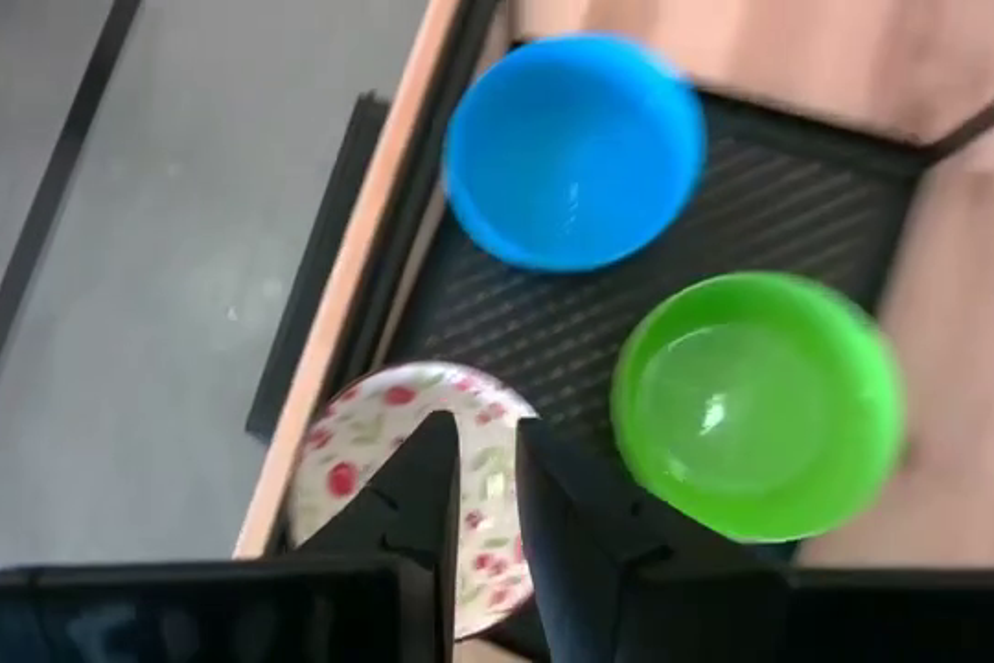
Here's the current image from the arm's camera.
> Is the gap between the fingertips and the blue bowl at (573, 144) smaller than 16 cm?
Nope
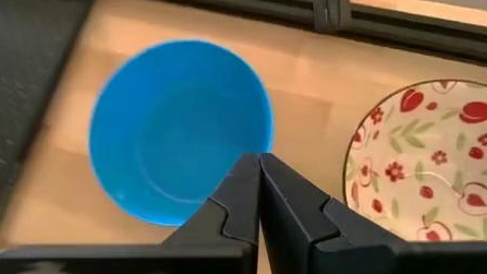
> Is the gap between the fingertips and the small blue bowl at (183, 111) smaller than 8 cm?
Nope
